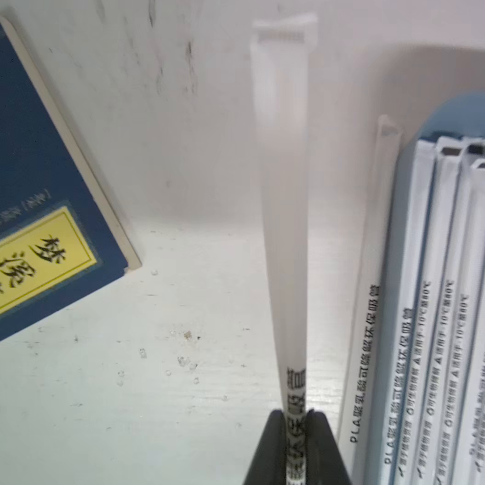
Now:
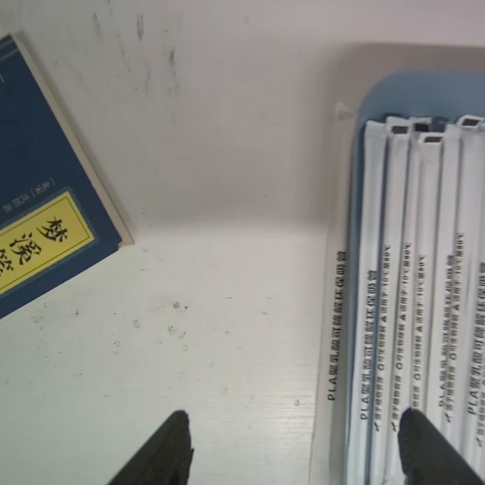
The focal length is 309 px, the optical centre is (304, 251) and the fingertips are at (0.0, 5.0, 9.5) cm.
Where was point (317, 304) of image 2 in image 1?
[343, 338]
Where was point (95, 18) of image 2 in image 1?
out of view
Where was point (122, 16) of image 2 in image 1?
out of view
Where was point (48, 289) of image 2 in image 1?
[44, 316]
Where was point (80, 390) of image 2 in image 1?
[79, 421]
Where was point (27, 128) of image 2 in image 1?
[17, 129]
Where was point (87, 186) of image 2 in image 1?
[87, 200]
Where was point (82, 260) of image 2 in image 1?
[82, 285]
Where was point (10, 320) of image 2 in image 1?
[1, 346]
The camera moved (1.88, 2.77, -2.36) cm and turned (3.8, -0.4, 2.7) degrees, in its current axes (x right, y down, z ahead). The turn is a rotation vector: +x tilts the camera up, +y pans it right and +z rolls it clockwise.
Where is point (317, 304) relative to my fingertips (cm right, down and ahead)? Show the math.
Match in image 1: (343, 338)
Lens distortion: small
Without the rotation = (343, 338) rotated by (-3.8, 0.4, -2.7) degrees = (351, 359)
Shift in y = 359 − 304 = 55 px
Pixels from centre = 359 − 251 = 108 px
Depth = (focal length × move down − pixels from centre × move ahead) ÷ shift = (309 × 2.77 − 108 × (-2.36)) ÷ 55 = (855.93 − (-254.88)) ÷ 55 = 1110.81 ÷ 55 = 20.2 cm
Right of the camera ≈ 0.8 cm
Down from the camera ≈ 3.2 cm
Offset = (right, down, depth) − fingertips = (0.8, 3.2, 20.2) − (0.0, 5.0, 9.5) = (0.8, -1.8, 10.7) cm
Would the fingertips close on that exact spot? no
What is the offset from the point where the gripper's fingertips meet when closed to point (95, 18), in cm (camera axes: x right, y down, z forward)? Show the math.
Match in image 1: out of view, so can't triangulate
Depth ≈ 18.4 cm
Right of the camera ≈ -12.5 cm
Down from the camera ≈ -13.1 cm
Offset = (right, down, depth) − fingertips = (-12.5, -13.1, 18.4) − (0.0, 5.0, 9.5) = (-12.5, -18.1, 8.9) cm
Would the fingertips close on that exact spot? no
